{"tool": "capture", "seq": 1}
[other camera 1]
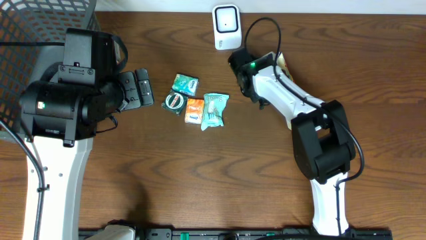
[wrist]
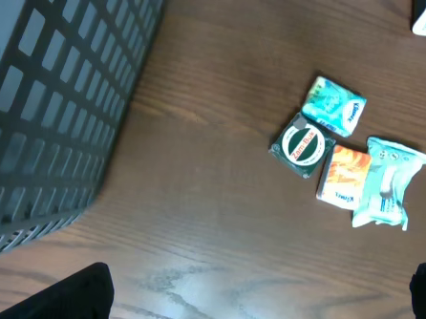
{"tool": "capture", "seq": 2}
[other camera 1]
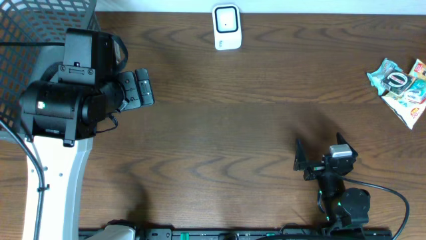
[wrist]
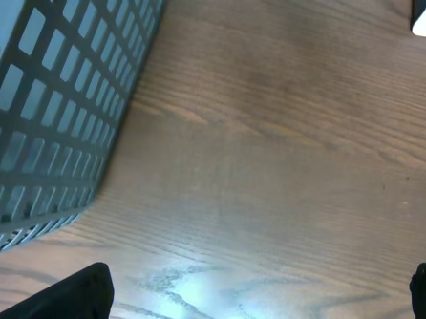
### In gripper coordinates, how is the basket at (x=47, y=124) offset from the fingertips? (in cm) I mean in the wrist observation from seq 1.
left: 15.2 / up: 0.6 / forward: 14.2

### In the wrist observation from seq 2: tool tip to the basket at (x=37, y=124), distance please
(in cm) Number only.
19.9

